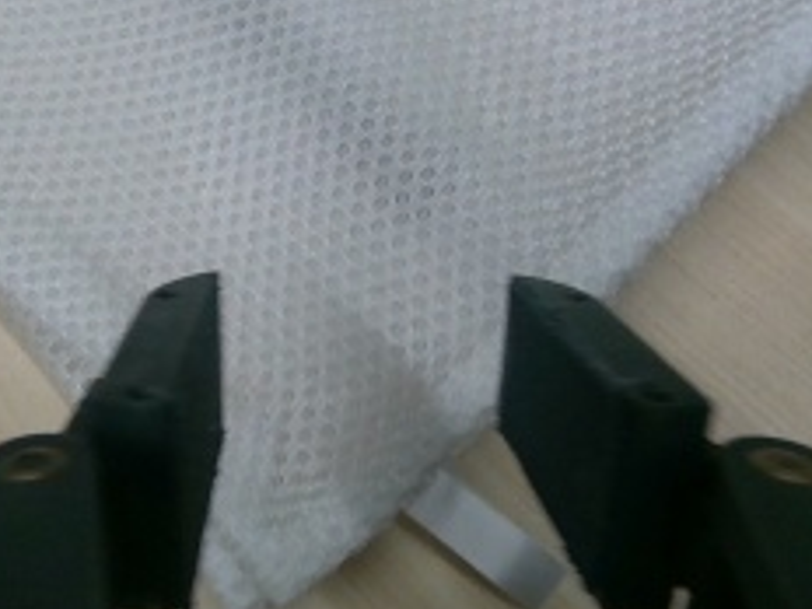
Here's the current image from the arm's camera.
true width of the small white tag: 1.0 centimetres
the small white tag long side: 2.8 centimetres
